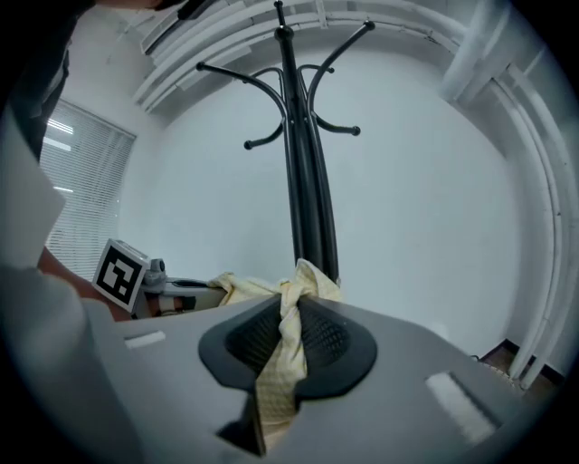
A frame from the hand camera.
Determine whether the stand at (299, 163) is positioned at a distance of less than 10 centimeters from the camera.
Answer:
No.
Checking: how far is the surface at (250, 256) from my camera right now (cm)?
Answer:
64.6 centimeters.
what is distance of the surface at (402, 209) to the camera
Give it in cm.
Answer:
48.7 centimeters.
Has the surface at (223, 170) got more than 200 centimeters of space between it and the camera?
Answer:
No.
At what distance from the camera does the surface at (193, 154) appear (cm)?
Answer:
84.1 centimeters.
